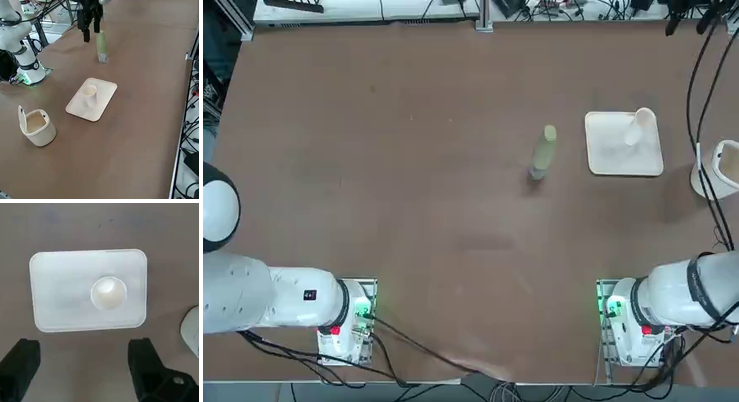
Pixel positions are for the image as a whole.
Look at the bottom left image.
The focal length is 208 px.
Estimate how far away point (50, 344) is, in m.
0.582
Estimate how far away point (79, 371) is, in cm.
60.3
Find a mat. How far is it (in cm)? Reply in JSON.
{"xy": [60, 291], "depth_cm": 55.2}
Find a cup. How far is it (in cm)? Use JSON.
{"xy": [108, 292], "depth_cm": 56.0}
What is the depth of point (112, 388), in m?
0.620
